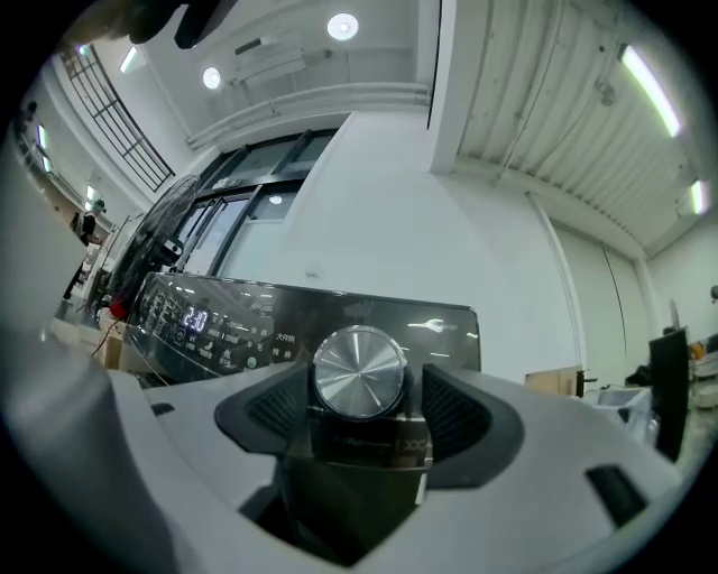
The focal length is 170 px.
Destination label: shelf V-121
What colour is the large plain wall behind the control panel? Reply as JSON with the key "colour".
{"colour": "white"}

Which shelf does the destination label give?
The destination label gives shelf V-121.

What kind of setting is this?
A large indoor room, like a workshop or lab

So how much further back is the point at <411, 257> than the dial at <359, 372>, then?
96.2cm

Tell me the distance from the viewpoint to the point at <327, 137>.
290.7cm

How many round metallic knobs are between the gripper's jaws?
One

